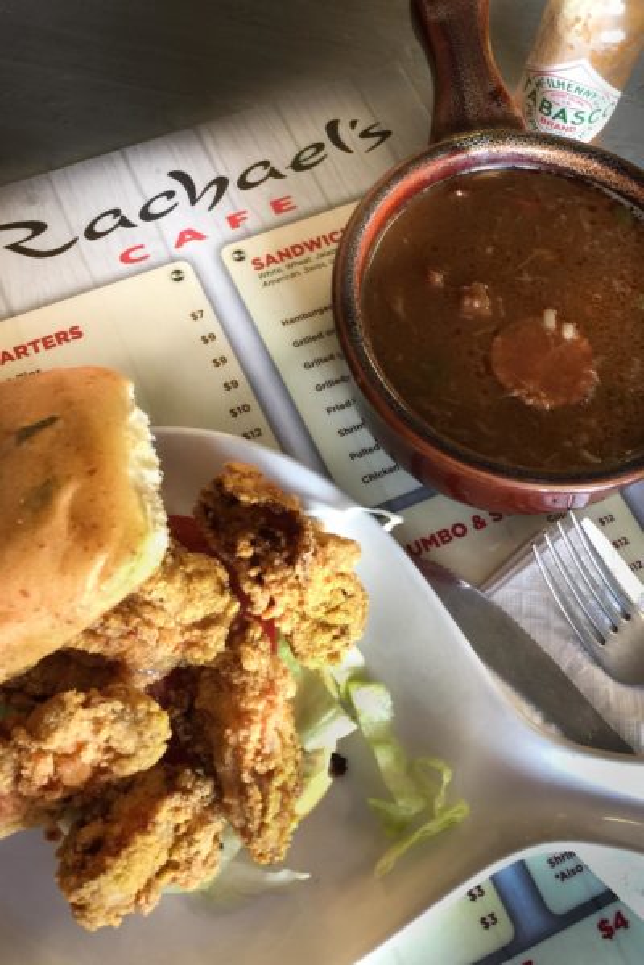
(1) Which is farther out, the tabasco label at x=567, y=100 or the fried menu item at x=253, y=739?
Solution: The tabasco label.
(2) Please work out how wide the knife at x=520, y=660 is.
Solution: ~1.6 cm.
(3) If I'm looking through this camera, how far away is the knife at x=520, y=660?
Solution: ~43.6 cm.
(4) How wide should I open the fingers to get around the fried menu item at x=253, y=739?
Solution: ~2.4 cm.
